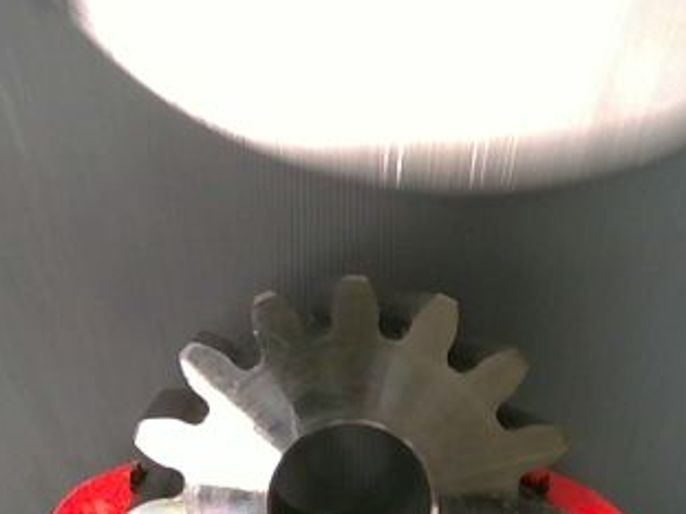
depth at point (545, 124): 12cm
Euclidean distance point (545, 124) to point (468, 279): 2cm
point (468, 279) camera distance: 12cm
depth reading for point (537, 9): 12cm
